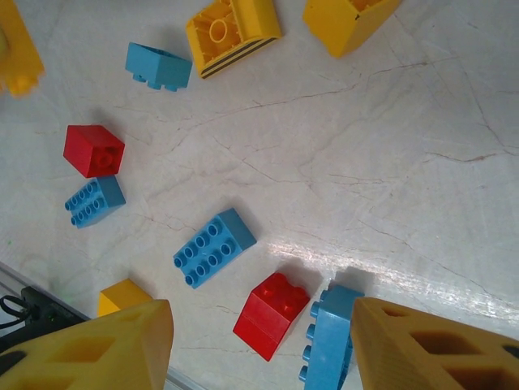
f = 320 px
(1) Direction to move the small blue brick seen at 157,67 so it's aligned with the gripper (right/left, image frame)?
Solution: right
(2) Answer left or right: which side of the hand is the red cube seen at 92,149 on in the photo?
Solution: left
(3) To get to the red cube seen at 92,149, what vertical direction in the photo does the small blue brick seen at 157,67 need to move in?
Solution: down
